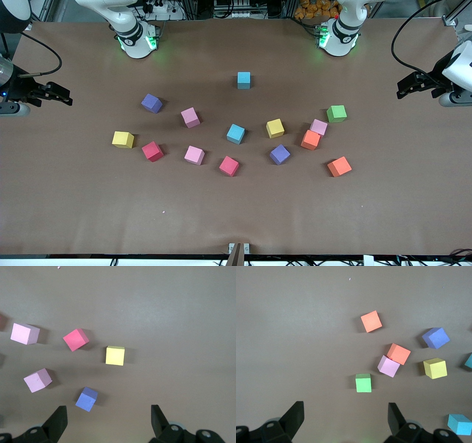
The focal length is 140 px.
Straight-line distance, the purple block at (x=87, y=399) to pixel (x=185, y=304): 51 cm.
In this image, the depth of pixel (x=69, y=394) is roughly 60 cm.
The range from the camera to the purple block at (x=87, y=399) is 54 cm.
Pixel (x=4, y=343) and pixel (x=153, y=338) are 59 cm apart.
The vector from pixel (x=155, y=279) to pixel (x=203, y=358) has a length of 35 cm.
